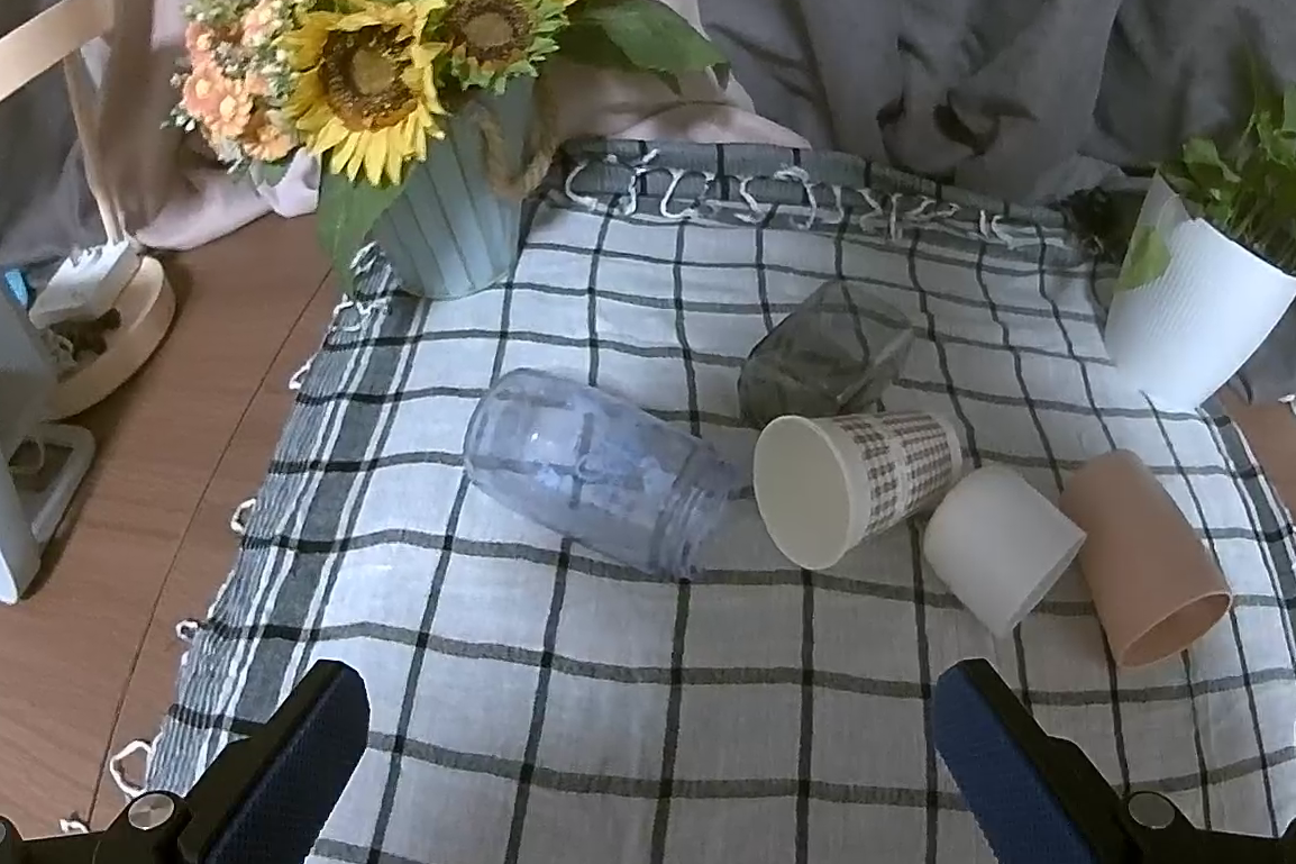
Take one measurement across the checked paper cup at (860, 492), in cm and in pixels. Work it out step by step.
Physical size ≈ 5.9 cm
Opposite edges: (858, 415), (862, 543)
Apparent size = √((862 - 858)² + (543 - 415)²) = 128 px
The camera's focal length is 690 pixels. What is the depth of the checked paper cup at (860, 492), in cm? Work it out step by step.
Distance from the camera = focal length × physical size / apparent size = 690 × 5.9 / 128 = 31.8 cm
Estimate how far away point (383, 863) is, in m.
0.24
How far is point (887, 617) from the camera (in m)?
0.32
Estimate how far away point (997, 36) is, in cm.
38.8
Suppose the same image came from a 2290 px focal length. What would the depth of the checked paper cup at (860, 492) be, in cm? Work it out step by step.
Distance from the camera = focal length × physical size / apparent size = 2290 × 5.9 / 128 = 105.6 cm
